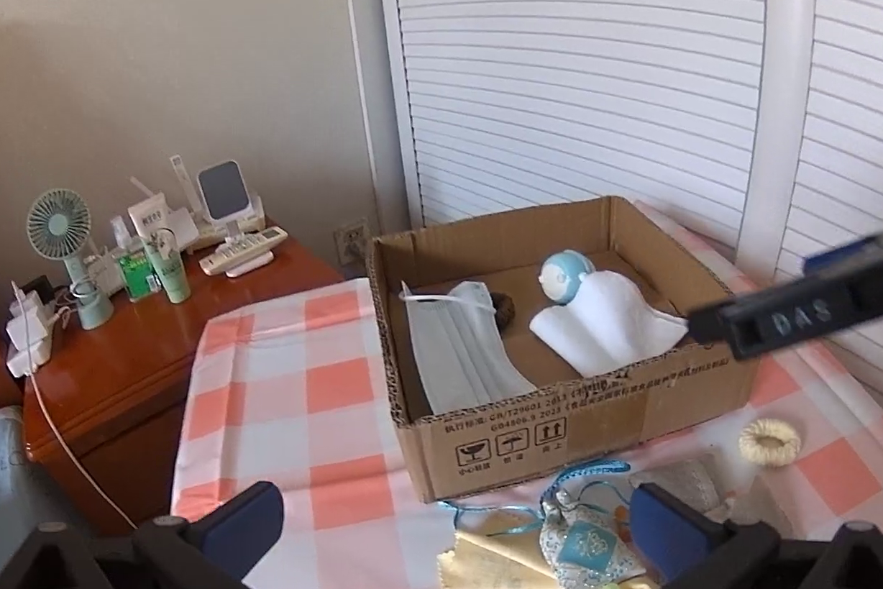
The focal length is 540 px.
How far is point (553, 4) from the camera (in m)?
0.604
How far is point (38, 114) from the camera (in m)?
0.610
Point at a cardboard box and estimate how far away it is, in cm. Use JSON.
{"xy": [572, 421], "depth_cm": 32.0}
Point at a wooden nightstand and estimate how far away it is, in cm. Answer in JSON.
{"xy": [112, 385], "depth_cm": 56.0}
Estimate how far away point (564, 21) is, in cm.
60.6
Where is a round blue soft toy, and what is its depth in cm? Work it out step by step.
Pixel: (564, 271)
Edge pixels: (546, 295), (579, 252)
Size in pixels = √((579 - 546)² + (295 - 252)²) = 54 px
Physical size ≈ 4.7 cm
Depth = focal length × physical size / size in pixels = 540 × 4.7 / 54 = 47.0 cm
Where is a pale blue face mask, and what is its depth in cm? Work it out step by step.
Pixel: (460, 355)
Edge pixels: (413, 352), (498, 330)
Size in pixels = √((498 - 413)² + (352 - 330)²) = 88 px
Physical size ≈ 6.8 cm
Depth = focal length × physical size / size in pixels = 540 × 6.8 / 88 = 41.7 cm
